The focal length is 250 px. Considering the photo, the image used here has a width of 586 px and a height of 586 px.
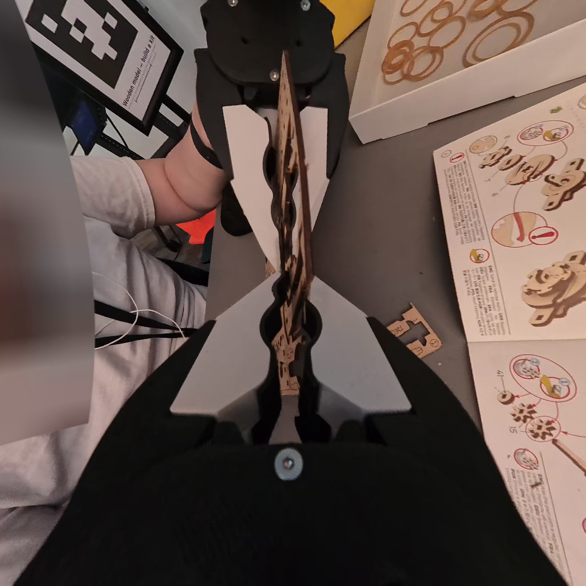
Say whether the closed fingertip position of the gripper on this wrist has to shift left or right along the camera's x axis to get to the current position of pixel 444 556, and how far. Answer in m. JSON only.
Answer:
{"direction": "right", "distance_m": 0.026}

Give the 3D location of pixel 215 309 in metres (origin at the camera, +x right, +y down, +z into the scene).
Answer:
(-0.102, 0.021, 0.323)

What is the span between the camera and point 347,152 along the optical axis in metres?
0.249

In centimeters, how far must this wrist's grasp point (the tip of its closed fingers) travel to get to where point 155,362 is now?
29.1

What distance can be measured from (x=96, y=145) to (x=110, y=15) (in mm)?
1485

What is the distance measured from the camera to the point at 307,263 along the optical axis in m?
0.105

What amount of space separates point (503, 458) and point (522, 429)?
0.017 meters

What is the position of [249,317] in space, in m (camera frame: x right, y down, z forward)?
(-0.017, 0.009, 0.096)

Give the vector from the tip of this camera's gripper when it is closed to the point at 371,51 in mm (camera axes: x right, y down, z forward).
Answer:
(76, -215, 80)

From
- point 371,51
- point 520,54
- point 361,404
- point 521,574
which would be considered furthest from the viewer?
point 371,51

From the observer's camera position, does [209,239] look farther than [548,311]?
Yes

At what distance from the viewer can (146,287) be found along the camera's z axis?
35.8 cm

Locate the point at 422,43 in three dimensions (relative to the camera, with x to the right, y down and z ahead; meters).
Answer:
(0.118, -0.228, 0.224)

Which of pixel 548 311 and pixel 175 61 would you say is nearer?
pixel 548 311

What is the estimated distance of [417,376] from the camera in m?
0.073

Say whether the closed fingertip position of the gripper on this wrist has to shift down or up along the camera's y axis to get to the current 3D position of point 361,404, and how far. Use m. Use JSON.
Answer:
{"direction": "down", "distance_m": 0.043}

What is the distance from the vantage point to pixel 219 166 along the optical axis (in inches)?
12.41

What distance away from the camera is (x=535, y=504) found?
114 mm

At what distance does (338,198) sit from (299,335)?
14.9 cm

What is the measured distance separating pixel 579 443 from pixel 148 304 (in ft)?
1.380

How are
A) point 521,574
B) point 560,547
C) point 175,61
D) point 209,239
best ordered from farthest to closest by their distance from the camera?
point 175,61 > point 209,239 > point 560,547 > point 521,574

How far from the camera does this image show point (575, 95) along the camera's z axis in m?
0.145

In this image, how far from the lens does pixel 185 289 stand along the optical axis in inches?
17.20

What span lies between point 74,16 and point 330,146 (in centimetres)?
78.3

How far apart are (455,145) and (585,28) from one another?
0.069 metres

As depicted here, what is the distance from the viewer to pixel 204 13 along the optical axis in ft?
0.437

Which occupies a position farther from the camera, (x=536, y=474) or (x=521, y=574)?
(x=536, y=474)
